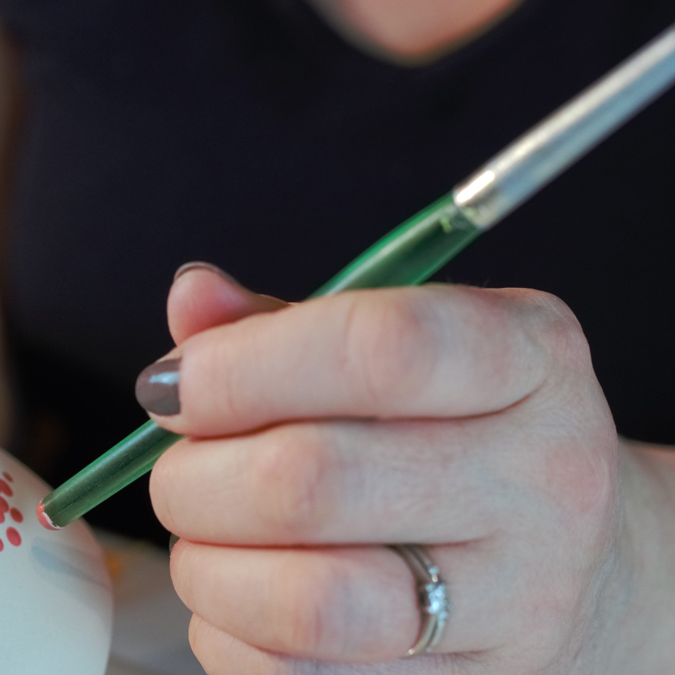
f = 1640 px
- Tell me the distance from the viewpoint to the spot at pixel (656, 671). No need to be exact.
- 305 mm.
- Has the green paintbrush handle at (363, 274) got more than 500 mm of space between it and the camera?
- No.
- Estimate the true distance between the spot at pixel (388, 453) and the green paintbrush handle at (363, 274). No need to be exact.
- 31 mm.
- What is the distance between the camera and the spot at pixel (197, 574)? No need to be exact.
- 256 mm.
- What depth does the camera see the spot at pixel (388, 453) at? No need to be exact.
- 239 mm.
- Estimate the camera's range to the spot at pixel (412, 523). No need to be exact.
- 242 mm.
